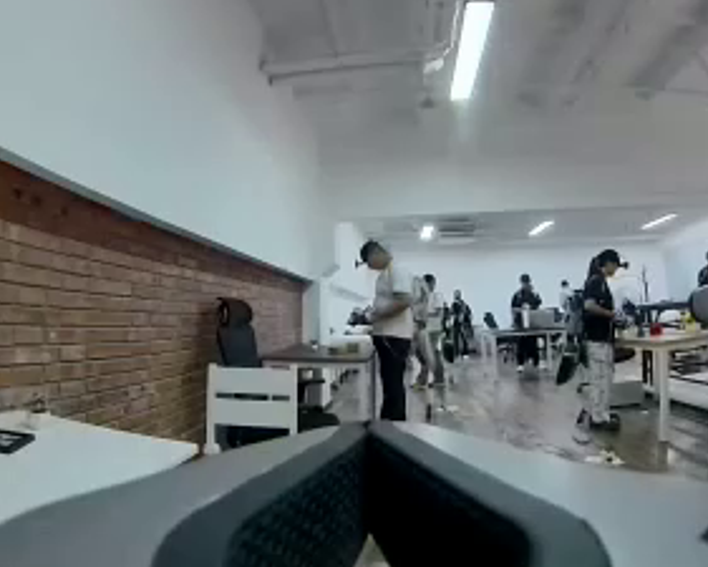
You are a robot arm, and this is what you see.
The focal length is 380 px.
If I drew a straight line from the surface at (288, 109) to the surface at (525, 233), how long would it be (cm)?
Around 377.7 centimetres.

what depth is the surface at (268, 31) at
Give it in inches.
Close to 94.0 inches.

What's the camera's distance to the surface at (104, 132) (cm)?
Around 103.4 centimetres.

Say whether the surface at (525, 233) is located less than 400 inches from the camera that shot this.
Yes.

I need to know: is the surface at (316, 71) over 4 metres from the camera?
No.

